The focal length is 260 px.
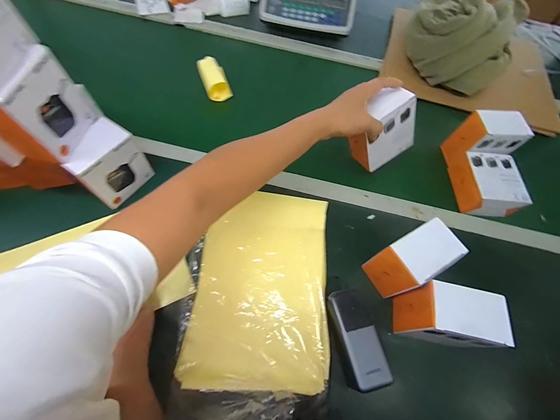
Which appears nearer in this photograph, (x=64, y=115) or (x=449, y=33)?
(x=64, y=115)

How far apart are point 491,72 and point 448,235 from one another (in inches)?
19.75

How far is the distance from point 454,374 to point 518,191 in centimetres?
41.4

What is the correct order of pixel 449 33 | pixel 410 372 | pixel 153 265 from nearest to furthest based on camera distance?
pixel 153 265, pixel 449 33, pixel 410 372

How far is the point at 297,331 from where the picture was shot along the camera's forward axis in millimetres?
399

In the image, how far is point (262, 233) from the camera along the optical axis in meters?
0.475

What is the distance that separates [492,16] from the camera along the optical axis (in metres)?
0.563

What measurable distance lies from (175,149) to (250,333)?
375 millimetres

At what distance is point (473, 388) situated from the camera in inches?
21.09

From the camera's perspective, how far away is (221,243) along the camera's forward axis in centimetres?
45.0

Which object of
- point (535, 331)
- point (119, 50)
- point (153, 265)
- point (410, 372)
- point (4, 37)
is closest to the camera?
point (153, 265)

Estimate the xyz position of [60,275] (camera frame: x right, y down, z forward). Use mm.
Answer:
(-141, 42, 169)

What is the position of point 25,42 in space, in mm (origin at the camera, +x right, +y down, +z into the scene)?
(-298, -196, 307)

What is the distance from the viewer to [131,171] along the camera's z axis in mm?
451

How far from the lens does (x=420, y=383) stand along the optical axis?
2.103ft

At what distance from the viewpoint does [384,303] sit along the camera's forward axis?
0.442 meters

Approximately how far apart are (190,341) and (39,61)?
406 mm

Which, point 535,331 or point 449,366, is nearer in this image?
point 535,331

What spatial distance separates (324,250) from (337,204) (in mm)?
103

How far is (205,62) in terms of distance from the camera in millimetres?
611

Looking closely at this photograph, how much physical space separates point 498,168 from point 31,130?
0.764 meters

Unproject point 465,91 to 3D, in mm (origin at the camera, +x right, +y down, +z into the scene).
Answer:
(457, -294, 651)

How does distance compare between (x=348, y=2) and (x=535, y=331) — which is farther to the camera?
(x=348, y=2)
